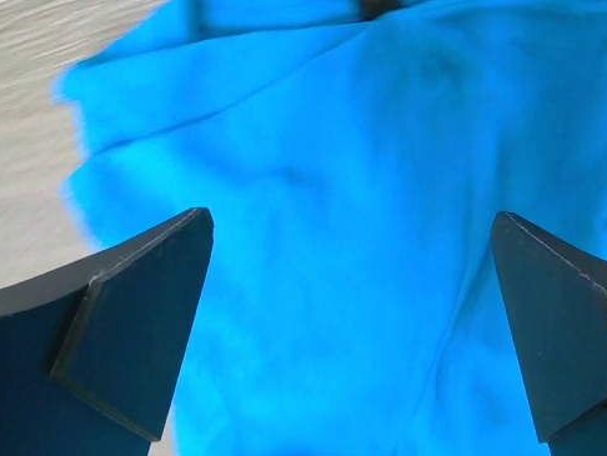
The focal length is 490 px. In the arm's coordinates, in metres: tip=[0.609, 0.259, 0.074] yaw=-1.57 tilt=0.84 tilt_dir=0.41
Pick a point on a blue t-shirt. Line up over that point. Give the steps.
Blue t-shirt: at (354, 150)
Where the gripper would land: (396, 194)
Error right in the image ~ -0.017 m
Error up in the image ~ 0.016 m
Image right, in the arm's axes = (cos(yaw), sin(yaw)) = (cos(-1.57), sin(-1.57)) = (0.001, -1.000)
Image up, in the arm's axes = (-sin(yaw), cos(yaw)) = (1.000, 0.001)
Move = error right * image right + error up * image up = -0.017 * (0.001, -1.000) + 0.016 * (1.000, 0.001) = (0.016, 0.017) m
New position = tip + move = (0.609, 0.259) + (0.016, 0.017) = (0.625, 0.276) m
Distance to move = sqrt(0.016**2 + 0.017**2) = 0.023 m
Already lined up (within 0.02 m)? 0.023 >= 0.02, so no
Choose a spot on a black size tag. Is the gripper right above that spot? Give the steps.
Black size tag: at (379, 0)
Where the gripper would land: (396, 194)
Error right in the image ~ -0.008 m
Error up in the image ~ 0.073 m
Image right, in the arm's axes = (cos(yaw), sin(yaw)) = (cos(-1.57), sin(-1.57)) = (0.001, -1.000)
Image up, in the arm's axes = (-sin(yaw), cos(yaw)) = (1.000, 0.001)
Move = error right * image right + error up * image up = -0.008 * (0.001, -1.000) + 0.073 * (1.000, 0.001) = (0.073, 0.008) m
New position = tip + move = (0.609, 0.259) + (0.073, 0.008) = (0.682, 0.267) m
Distance to move = sqrt(0.073**2 + 0.008**2) = 0.073 m
Lined up (within 0.02 m)? 0.073 >= 0.02, so no
